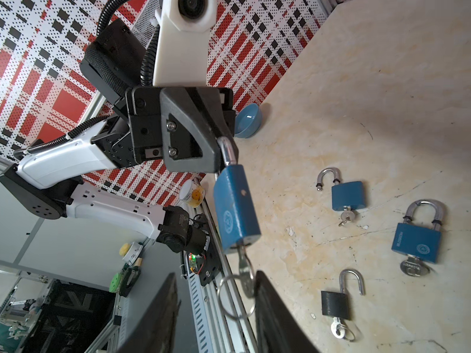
To drag a selection box from the center of the key at pixel <245, 272> to the center of the blue padlock at pixel <234, 210> in top-origin pixel coordinates, would the y displacement be positive or negative? Format: JSON
=> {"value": "negative"}
Measuring distance in pixels from the image's bottom edge, which of the blue padlock at pixel <234, 210> or the key at pixel <245, 272> is farther? Format: JSON
=> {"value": "the blue padlock"}
